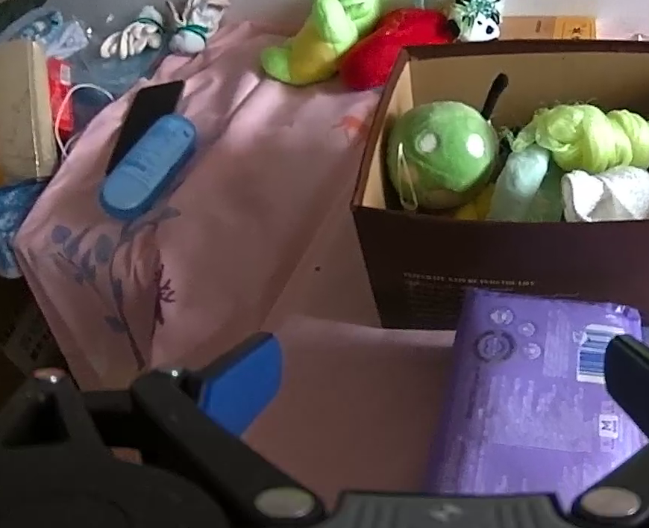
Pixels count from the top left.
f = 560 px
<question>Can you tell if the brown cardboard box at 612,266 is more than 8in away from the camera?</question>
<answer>Yes</answer>
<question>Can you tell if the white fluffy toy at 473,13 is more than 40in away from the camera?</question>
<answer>No</answer>
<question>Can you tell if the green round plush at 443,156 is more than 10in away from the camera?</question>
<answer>Yes</answer>
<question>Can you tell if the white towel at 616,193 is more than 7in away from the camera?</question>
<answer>Yes</answer>
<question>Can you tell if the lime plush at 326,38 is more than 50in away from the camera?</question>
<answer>No</answer>
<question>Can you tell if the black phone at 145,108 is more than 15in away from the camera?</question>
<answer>Yes</answer>
